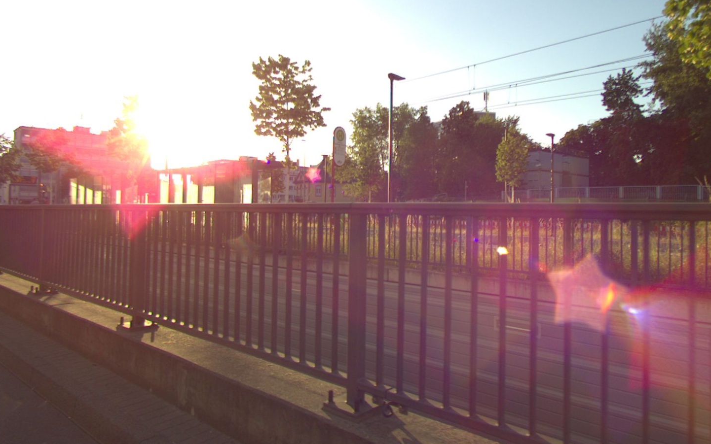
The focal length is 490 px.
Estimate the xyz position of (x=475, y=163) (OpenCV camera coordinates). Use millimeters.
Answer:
(15945, -7533, 64787)

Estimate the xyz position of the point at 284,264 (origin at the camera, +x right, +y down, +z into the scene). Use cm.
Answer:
(-155, 91, 1095)

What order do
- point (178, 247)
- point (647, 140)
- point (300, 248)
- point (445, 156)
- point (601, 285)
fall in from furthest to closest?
point (445, 156)
point (647, 140)
point (178, 247)
point (300, 248)
point (601, 285)

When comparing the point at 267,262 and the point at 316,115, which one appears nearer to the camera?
the point at 267,262

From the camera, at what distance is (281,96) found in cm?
1330

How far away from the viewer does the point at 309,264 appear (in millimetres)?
10373

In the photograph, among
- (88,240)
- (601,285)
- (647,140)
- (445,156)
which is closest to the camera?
(88,240)

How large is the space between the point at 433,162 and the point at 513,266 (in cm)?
6942

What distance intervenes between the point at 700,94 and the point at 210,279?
38.9 metres

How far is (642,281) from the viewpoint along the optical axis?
6.81 m

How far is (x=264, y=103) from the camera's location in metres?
13.2

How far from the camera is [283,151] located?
13.6m

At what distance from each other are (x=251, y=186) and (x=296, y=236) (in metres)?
4.46

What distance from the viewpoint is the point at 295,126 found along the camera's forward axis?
1314 centimetres

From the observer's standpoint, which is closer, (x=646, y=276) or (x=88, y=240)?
(x=88, y=240)

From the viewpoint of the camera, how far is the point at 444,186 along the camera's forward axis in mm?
71858

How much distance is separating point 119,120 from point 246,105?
9.50 metres

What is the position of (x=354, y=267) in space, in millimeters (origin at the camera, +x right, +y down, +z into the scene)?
(-28, 846, 9483)

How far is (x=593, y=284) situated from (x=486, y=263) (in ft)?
5.68

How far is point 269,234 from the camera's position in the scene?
45.2 feet

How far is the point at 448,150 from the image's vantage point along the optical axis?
7237cm

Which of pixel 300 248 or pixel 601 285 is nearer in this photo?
pixel 601 285

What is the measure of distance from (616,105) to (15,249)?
244 feet
